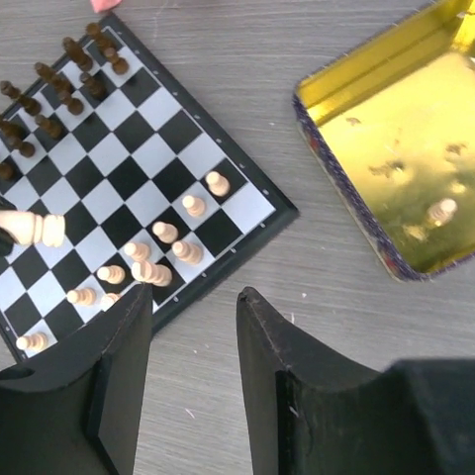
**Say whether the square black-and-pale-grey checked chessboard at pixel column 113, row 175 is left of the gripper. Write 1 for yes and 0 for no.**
1

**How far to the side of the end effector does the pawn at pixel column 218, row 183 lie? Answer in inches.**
Right 0.7in.

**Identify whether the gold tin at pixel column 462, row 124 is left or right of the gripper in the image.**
Right.

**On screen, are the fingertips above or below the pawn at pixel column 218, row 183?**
Below.

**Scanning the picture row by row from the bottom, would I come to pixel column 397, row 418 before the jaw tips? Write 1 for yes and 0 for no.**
1.

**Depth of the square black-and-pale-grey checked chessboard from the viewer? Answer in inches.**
15.6in.

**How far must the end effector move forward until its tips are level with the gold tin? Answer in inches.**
8.0in.

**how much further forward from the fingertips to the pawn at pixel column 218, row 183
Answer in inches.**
6.9in.

